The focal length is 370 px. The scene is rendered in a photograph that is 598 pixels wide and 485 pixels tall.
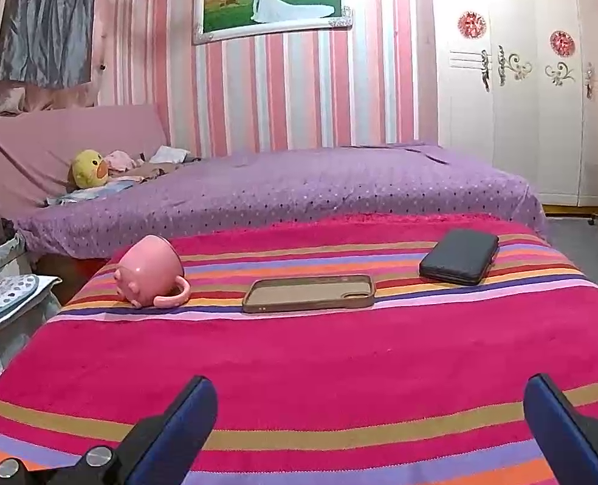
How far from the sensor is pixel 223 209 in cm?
120.3

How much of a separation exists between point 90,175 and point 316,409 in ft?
6.573

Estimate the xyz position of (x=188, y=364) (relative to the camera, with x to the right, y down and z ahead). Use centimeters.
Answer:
(-10.5, 10.9, 32.4)

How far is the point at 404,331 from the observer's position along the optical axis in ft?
1.105

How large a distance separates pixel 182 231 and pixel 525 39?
8.427 ft

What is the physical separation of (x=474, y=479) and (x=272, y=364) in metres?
0.191

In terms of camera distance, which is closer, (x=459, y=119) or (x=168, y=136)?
(x=459, y=119)

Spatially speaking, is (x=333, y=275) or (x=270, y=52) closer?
(x=333, y=275)

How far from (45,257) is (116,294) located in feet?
3.852

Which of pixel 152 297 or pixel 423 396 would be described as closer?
pixel 423 396

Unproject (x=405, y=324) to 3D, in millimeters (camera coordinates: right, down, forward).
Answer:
(101, 79, 347)

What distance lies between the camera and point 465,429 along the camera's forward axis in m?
0.211

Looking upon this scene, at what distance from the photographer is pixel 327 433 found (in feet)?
0.757

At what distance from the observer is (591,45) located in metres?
1.959

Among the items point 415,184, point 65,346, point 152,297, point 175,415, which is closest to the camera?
point 175,415

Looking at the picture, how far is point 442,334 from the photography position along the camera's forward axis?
321 mm

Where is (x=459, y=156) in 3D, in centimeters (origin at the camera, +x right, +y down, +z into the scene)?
(80.5, -46.0, 177.6)

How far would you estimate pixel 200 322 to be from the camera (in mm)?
396

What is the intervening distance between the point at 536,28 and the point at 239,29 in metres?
2.336

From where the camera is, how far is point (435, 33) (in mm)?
2177

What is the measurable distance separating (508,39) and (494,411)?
2763 millimetres

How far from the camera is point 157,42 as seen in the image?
286.4cm

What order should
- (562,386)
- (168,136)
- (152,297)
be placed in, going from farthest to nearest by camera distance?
(168,136)
(152,297)
(562,386)
